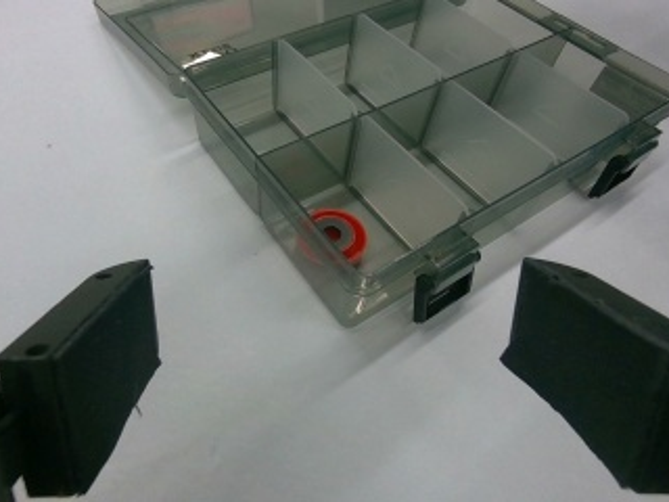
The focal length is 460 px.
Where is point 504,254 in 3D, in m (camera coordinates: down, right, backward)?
(0.001, 0.074, -0.206)

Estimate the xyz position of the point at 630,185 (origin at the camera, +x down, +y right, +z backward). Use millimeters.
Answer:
(-33, 149, -241)

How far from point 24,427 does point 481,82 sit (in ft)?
0.751

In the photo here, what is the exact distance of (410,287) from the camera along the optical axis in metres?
0.179

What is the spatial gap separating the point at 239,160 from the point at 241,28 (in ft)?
0.519

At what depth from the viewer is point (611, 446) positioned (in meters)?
0.076

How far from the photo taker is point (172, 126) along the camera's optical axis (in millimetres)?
232

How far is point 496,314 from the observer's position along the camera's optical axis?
18.7cm

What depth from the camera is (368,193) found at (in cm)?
20.6

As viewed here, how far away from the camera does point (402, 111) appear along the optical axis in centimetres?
20.3

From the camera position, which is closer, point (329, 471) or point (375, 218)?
point (329, 471)

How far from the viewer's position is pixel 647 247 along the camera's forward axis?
0.217m

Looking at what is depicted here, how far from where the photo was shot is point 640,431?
0.071 meters

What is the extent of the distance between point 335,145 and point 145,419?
12.6 centimetres

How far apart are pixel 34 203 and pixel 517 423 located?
217 mm

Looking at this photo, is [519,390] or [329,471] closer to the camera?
[329,471]

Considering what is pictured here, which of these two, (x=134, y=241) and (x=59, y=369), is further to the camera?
(x=134, y=241)

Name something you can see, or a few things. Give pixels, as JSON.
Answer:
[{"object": "red ring", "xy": [337, 235]}]
